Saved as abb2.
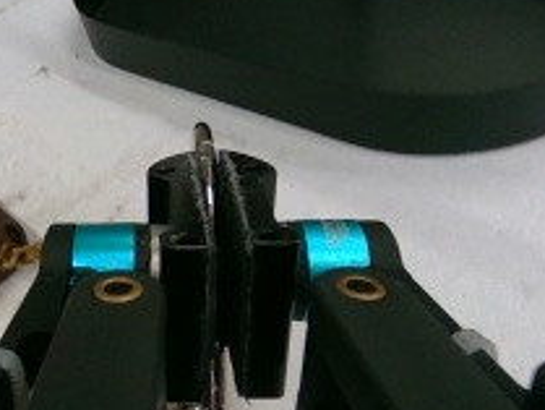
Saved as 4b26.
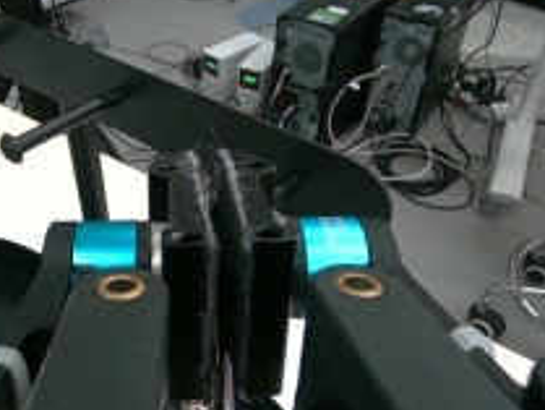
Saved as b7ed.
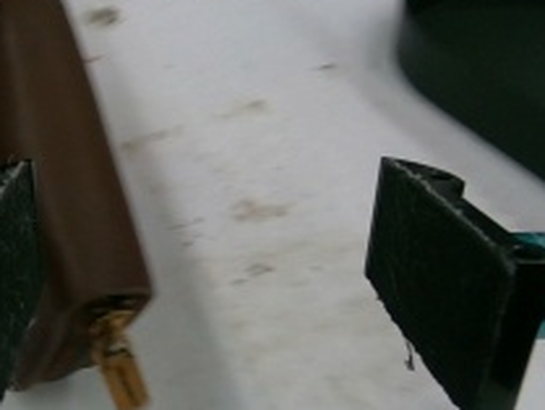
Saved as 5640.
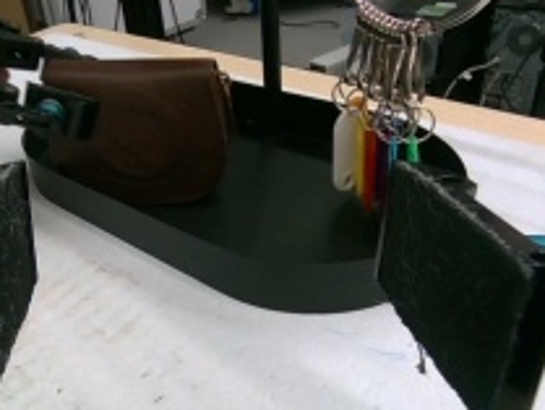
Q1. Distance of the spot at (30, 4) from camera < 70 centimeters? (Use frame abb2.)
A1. Yes

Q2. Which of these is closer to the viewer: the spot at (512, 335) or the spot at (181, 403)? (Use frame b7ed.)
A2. The spot at (512, 335)

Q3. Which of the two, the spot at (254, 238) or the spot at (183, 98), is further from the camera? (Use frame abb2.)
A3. The spot at (183, 98)

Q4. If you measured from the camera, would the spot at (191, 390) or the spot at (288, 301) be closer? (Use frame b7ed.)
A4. The spot at (191, 390)

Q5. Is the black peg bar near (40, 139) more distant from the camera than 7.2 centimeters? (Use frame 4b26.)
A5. Yes

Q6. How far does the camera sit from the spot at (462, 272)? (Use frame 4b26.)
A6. 133.4 centimeters

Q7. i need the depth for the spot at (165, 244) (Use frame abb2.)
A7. 8.4 centimeters

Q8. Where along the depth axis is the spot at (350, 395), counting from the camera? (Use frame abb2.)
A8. 6.7 centimeters

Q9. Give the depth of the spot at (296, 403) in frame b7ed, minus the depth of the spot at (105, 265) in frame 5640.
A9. -12.4 centimeters

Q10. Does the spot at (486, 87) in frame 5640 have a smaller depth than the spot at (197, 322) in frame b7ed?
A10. No

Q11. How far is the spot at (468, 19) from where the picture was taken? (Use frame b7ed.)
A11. 34.9 centimeters

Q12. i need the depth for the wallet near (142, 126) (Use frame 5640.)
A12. 31.0 centimeters

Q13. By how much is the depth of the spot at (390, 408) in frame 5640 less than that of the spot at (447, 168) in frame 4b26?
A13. 139.6 centimeters

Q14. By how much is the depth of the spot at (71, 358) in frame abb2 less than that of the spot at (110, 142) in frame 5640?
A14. 25.9 centimeters

